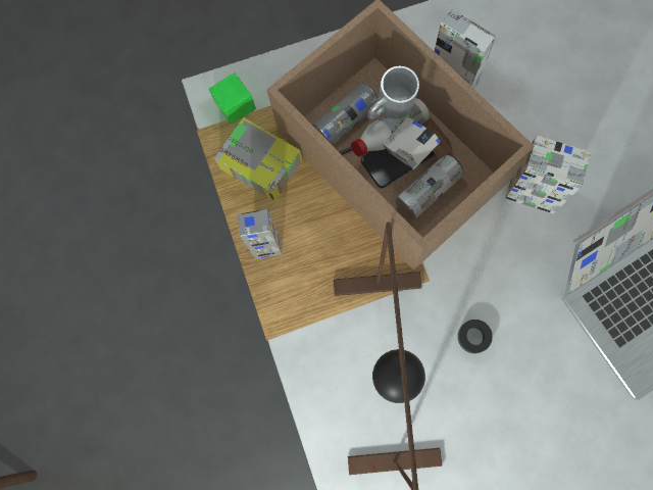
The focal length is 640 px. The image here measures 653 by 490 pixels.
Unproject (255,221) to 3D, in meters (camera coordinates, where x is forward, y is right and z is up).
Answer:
(1.038, -0.114, 0.039)

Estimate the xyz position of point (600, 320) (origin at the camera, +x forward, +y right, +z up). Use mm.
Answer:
(1129, 494, -135)

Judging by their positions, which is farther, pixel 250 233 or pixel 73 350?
pixel 73 350

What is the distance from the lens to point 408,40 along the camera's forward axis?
3.656 feet

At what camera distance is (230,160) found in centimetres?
118.3

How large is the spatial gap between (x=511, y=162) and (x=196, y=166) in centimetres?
112.3

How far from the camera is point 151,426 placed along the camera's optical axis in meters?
1.747

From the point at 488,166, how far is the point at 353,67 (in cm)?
32.5

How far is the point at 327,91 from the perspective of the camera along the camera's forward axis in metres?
1.243

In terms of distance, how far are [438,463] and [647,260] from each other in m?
0.533

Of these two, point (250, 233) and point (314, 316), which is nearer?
point (250, 233)

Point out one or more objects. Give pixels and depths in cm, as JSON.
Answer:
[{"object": "box", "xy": [258, 158], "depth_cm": 118.1}, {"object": "block", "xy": [233, 98], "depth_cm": 121.3}, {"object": "bottle", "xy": [387, 130], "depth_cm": 115.4}, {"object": "ball", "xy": [393, 376], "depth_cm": 76.9}]

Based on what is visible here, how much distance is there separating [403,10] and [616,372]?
0.818 metres

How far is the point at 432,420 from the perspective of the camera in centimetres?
111.3

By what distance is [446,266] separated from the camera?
46.37 inches

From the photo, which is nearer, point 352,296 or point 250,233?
point 250,233

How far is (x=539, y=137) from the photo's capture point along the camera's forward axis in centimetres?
106.1

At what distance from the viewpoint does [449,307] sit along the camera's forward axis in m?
1.159
